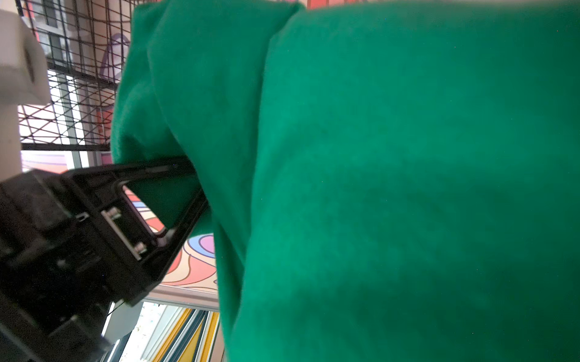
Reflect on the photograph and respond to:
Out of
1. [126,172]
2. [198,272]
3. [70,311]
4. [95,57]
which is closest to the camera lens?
[70,311]

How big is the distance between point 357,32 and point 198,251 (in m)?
0.508

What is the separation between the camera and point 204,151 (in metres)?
0.085

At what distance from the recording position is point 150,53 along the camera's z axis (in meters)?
0.087

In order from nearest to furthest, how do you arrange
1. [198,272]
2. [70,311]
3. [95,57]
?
[70,311]
[95,57]
[198,272]

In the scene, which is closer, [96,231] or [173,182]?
[96,231]

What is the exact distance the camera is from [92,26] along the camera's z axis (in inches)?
8.36

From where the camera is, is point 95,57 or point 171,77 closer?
point 171,77

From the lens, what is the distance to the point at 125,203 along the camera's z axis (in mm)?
101

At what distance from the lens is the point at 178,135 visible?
3.47 inches

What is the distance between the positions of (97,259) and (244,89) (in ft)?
0.326

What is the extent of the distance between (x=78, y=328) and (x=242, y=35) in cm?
11.5

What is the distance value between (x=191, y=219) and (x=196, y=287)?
524 millimetres

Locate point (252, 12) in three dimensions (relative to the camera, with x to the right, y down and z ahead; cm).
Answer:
(-1.4, -5.9, 7.5)

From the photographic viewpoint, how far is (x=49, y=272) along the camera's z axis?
0.075 m

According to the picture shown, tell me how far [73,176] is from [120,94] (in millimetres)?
49

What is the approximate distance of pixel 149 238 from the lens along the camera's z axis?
0.353 ft

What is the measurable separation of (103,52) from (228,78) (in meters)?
0.266

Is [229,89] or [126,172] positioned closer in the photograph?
[229,89]

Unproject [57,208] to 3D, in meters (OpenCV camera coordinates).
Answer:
(-0.084, 0.009, 0.069)

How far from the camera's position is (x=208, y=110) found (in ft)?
0.268

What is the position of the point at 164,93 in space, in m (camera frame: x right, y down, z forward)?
(-0.055, -0.036, 0.086)

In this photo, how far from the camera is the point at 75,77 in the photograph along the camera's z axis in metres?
0.225
